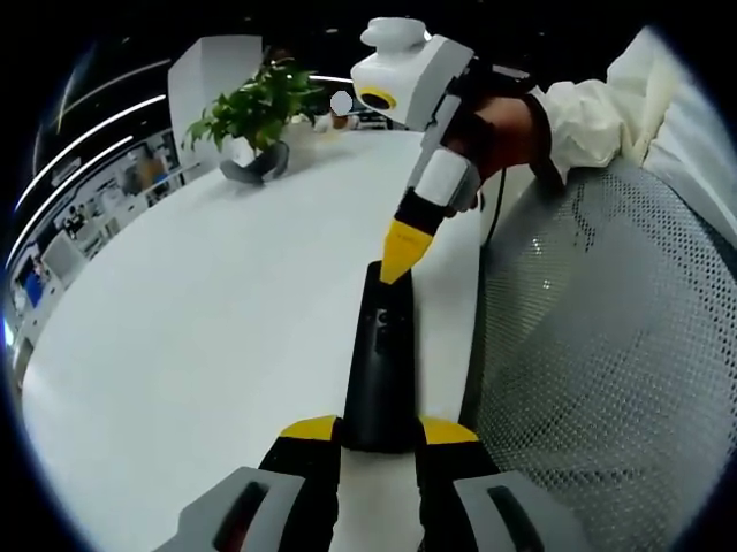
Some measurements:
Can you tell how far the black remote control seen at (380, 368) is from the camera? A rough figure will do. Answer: 128 mm
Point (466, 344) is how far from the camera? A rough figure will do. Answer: 158 mm
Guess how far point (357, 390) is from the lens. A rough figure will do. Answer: 122 mm
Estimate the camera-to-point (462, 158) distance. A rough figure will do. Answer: 108 mm
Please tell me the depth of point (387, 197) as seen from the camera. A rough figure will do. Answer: 349 mm
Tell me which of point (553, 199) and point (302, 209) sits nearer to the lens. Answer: Point (553, 199)
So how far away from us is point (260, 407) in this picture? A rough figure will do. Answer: 126 mm
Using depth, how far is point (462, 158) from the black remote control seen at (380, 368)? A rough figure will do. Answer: 122 mm
